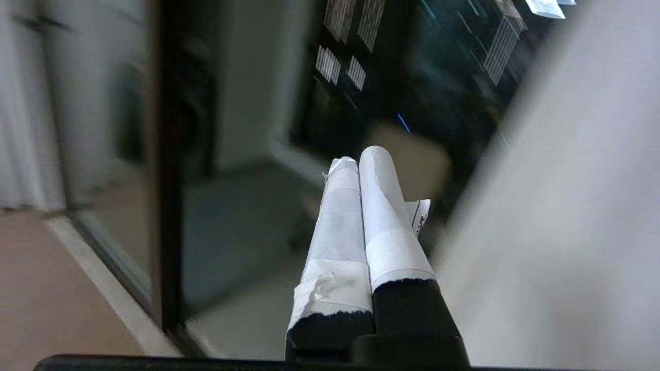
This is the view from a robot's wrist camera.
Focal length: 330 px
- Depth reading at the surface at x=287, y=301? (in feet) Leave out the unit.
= 5.7
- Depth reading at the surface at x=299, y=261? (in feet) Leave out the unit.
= 6.6
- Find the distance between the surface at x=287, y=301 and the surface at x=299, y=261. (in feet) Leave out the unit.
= 1.0
